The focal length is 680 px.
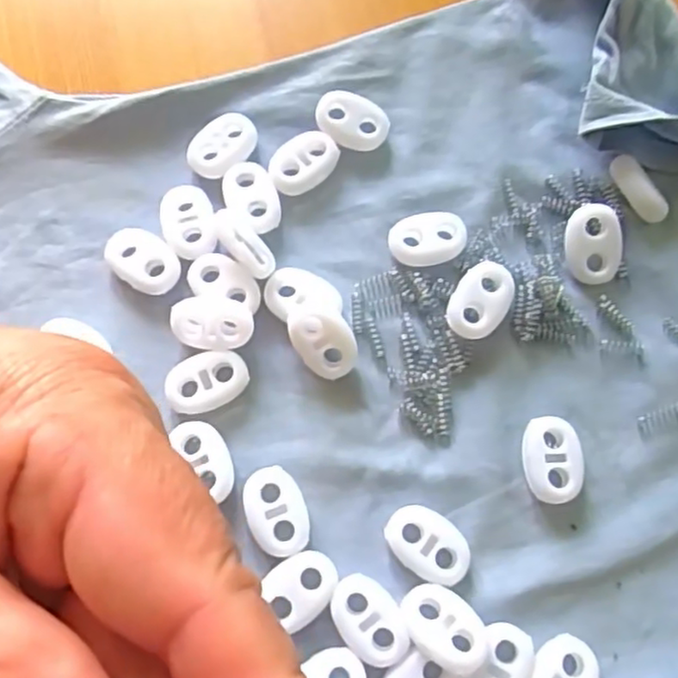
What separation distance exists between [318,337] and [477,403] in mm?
47

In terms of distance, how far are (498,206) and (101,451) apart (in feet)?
0.470

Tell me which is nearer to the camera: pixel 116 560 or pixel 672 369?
pixel 116 560

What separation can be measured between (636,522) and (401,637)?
0.069 metres

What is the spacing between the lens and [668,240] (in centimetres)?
19.6

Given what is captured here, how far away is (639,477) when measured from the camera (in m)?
0.182

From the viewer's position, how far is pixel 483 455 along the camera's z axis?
0.180 m

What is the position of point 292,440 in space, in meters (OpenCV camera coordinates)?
(-0.013, 0.027, 0.182)

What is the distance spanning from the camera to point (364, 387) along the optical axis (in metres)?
0.187

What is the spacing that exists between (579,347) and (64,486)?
14.4 cm

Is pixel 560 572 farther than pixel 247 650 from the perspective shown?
Yes

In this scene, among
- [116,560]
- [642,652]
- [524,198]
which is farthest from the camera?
[524,198]

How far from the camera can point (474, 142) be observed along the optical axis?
0.681 feet

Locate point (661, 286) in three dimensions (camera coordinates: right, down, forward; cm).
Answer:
(9.2, -1.5, 19.4)

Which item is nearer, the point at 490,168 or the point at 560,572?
the point at 560,572

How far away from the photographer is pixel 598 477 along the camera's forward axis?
0.599 feet

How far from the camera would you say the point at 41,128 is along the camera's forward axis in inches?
7.95

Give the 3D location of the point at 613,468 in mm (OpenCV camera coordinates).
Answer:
(74, 35, 183)

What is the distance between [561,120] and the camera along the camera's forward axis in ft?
0.689

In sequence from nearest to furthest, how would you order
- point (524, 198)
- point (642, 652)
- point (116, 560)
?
point (116, 560)
point (642, 652)
point (524, 198)

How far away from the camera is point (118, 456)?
0.319 feet

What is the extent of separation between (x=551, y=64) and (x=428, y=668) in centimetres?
17.9

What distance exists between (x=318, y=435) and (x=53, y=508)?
0.311 ft
